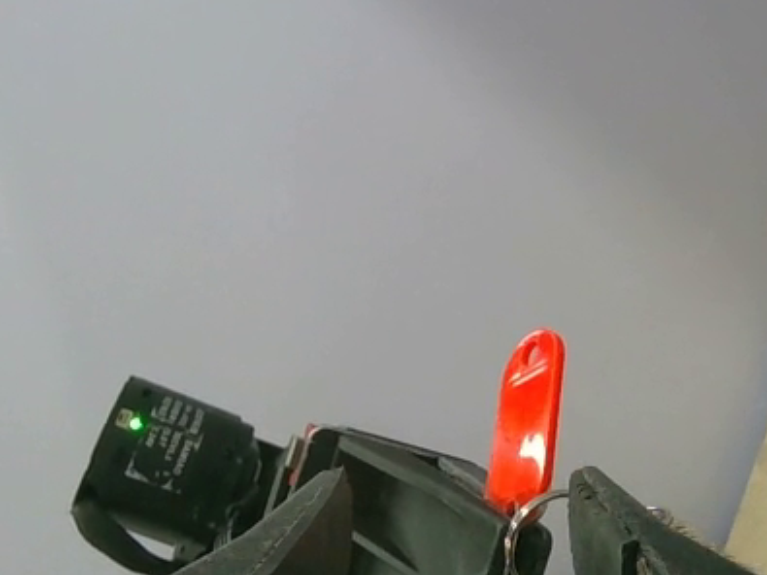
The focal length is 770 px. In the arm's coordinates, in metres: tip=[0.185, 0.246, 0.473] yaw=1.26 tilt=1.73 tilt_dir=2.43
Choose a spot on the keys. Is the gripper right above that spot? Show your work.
Keys: pixel (525, 412)
Spot straight below the gripper: (534, 509)
Gap right in the picture ≈ 0.009 m
Gap up in the picture ≈ 0.025 m
Picture right, in the arm's axes = (cos(yaw), sin(yaw)) = (cos(1.26), sin(1.26)) = (0.306, 0.952)
Picture up, in the arm's axes = (-sin(yaw), cos(yaw)) = (-0.952, 0.306)
Move = gap right · picture right + gap up · picture up = 0.009 · (0.306, 0.952) + 0.025 · (-0.952, 0.306) = (-0.021, 0.016) m
New position = tip + move = (0.185, 0.246) + (-0.021, 0.016) = (0.164, 0.262) m
Distance to move = √((-0.021)² + 0.016²) = 0.026 m
Lined up (within 0.02 m)? 0.026 ≥ 0.02, so no
